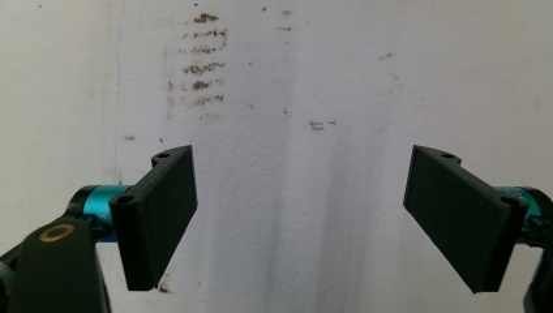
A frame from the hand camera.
[request] Are the camera and the spot at (184, 98) separated by more than 30 centimetres? Yes or no?
[reply] no
[request] Which is nearer in depth, the spot at (219, 137) or the spot at (466, 224)?
[reply] That would be the spot at (466, 224).
[request] Camera-to-spot at (258, 221) range? In cm, please.
[reply] It's 17.6 centimetres away.
[request] More than 41 centimetres between the camera and the spot at (17, 116)? Yes or no?
[reply] no
[request] Tell me the distance between the spot at (466, 224) and the spot at (219, 137). In cm, please.
[reply] The distance is about 14.1 centimetres.
[request] Estimate how far from the lens the spot at (360, 38) is. In cm, please.
[reply] The depth is 17.1 centimetres.
[request] Looking at this photo, what's the depth of the spot at (394, 151)? In cm, please.
[reply] It's 16.5 centimetres away.
